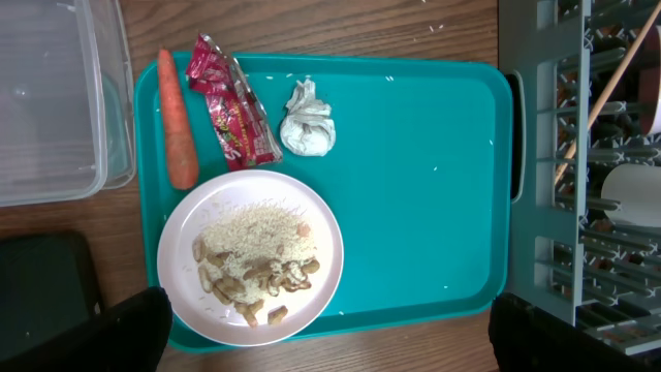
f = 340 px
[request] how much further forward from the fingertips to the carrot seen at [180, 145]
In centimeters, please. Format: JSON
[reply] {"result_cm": 22.4}
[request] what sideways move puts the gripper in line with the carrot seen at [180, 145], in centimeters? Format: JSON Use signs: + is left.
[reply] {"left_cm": 14.0}
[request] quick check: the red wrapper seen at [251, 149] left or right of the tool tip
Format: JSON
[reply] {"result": "left"}
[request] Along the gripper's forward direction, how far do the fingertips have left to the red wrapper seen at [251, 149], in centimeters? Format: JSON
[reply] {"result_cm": 24.6}
